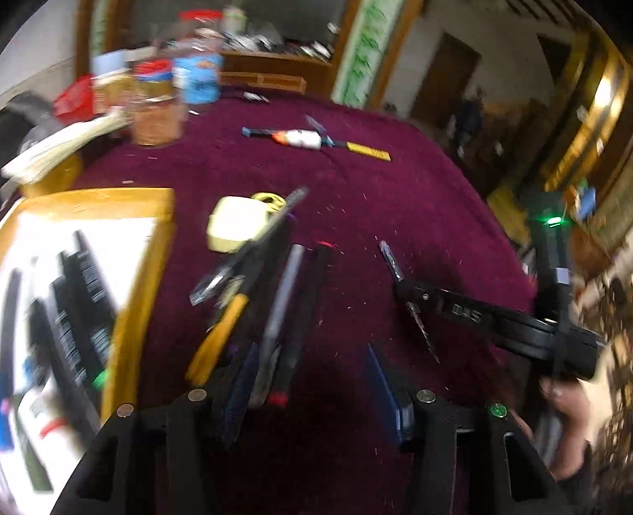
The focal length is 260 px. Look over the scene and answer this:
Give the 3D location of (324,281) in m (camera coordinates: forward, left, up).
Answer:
(0.217, -0.006, -0.020)

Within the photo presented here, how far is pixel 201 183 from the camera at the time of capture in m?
0.273

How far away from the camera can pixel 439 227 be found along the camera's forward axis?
33.5 cm

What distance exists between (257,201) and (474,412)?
9.37 inches

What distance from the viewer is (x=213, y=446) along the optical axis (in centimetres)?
5.6

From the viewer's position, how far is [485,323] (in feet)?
0.372

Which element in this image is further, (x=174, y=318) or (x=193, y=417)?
(x=174, y=318)

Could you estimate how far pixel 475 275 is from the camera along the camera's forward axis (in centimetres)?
28.7

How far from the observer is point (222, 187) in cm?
27.4

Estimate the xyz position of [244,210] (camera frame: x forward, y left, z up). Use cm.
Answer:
(22.9, 6.6, 4.4)

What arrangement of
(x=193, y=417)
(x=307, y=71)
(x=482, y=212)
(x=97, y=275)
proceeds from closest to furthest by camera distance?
(x=193, y=417)
(x=97, y=275)
(x=482, y=212)
(x=307, y=71)

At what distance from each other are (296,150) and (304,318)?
28.9 cm

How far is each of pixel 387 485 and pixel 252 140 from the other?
1.487ft

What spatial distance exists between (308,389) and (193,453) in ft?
0.392

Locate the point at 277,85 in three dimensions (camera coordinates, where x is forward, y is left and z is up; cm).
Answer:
(100.2, 17.7, 81.7)

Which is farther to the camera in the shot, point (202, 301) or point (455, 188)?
point (455, 188)

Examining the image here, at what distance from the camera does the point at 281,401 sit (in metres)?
0.139

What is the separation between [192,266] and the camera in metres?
0.195

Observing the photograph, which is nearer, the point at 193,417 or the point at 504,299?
the point at 193,417

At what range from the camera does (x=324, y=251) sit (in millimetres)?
232

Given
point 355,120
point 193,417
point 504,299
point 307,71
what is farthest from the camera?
point 307,71

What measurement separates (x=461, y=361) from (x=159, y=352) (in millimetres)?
251

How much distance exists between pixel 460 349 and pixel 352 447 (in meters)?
0.141
